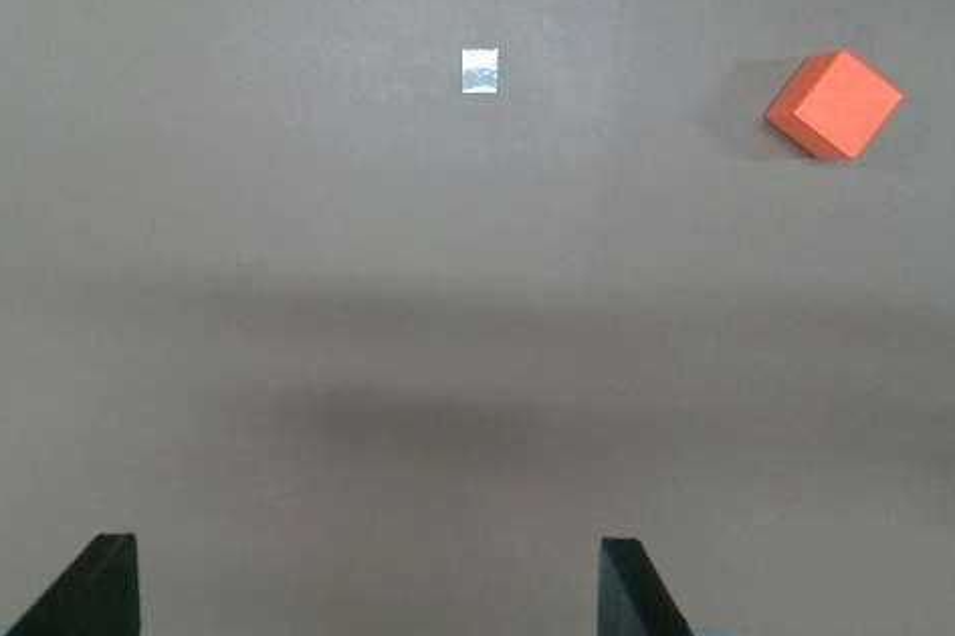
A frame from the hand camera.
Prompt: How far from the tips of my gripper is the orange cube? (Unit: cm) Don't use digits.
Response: Forty-four centimetres.

